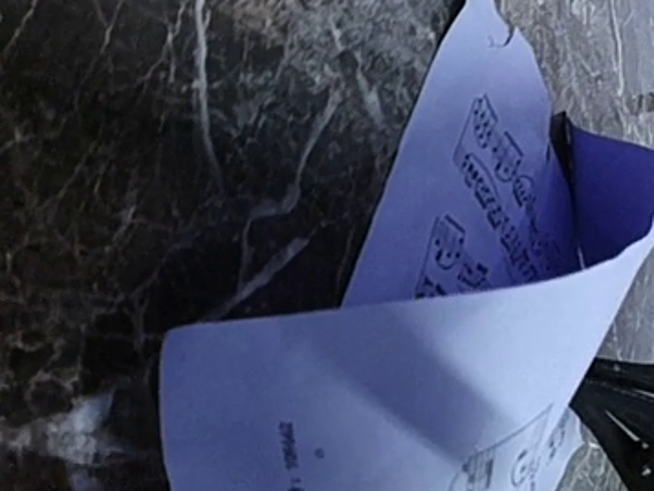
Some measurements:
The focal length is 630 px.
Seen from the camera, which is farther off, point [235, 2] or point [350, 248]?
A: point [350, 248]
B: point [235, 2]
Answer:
A
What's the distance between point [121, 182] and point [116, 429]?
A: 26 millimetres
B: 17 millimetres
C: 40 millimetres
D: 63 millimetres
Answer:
C
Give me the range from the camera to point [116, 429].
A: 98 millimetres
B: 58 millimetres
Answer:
A
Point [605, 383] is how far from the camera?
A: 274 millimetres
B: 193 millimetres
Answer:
A
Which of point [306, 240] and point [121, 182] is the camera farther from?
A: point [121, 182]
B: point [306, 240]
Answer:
B
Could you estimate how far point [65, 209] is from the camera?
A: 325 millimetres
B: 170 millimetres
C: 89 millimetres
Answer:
C
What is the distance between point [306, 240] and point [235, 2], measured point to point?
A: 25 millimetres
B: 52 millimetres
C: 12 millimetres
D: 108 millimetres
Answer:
B
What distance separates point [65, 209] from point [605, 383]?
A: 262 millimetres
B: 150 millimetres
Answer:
A
